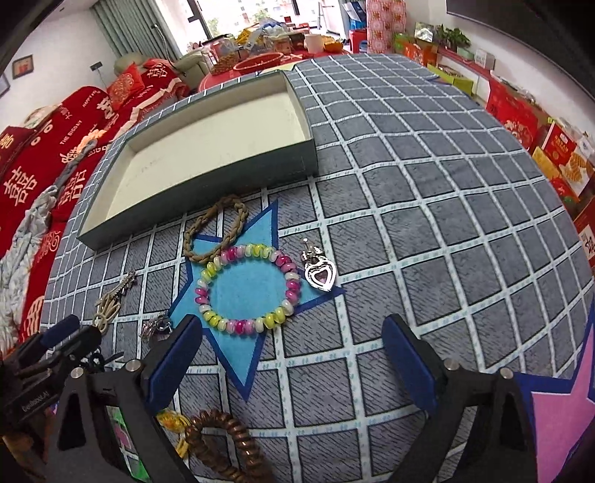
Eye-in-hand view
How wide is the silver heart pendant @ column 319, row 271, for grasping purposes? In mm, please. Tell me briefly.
The estimated width of the silver heart pendant @ column 319, row 271 is 18 millimetres.
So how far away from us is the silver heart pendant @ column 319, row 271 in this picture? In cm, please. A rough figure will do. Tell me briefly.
Measured from the camera, the silver heart pendant @ column 319, row 271 is 14 centimetres away.
